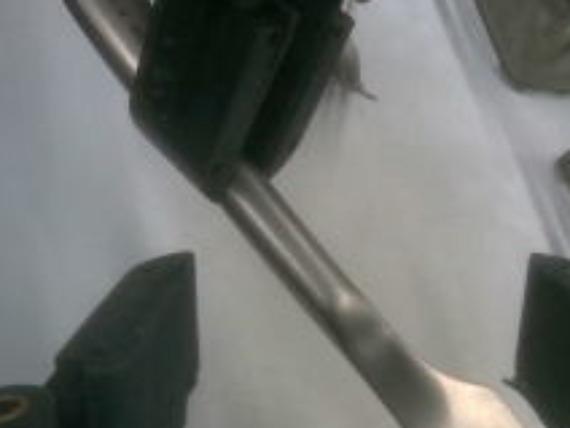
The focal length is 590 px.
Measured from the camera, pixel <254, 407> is 15.8 centimetres away.
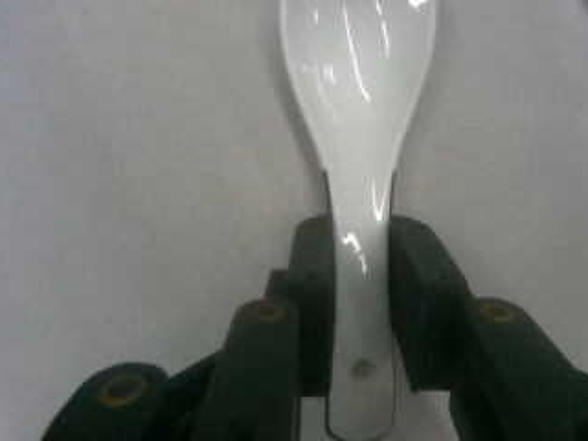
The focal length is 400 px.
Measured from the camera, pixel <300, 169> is 11.9 centimetres away.
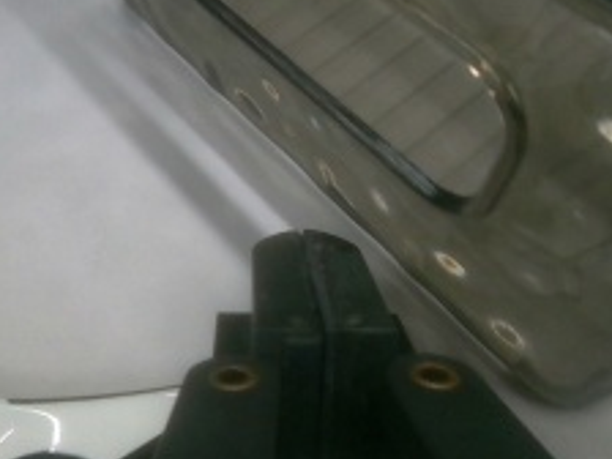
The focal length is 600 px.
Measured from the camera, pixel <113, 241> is 12.7 centimetres away.
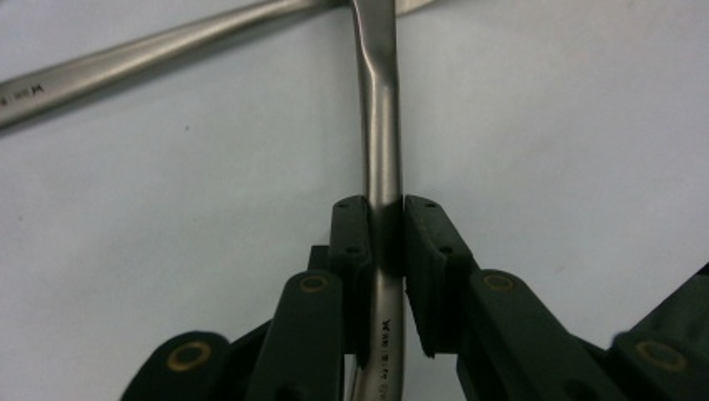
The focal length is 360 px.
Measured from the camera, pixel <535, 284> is 12.5 centimetres away.
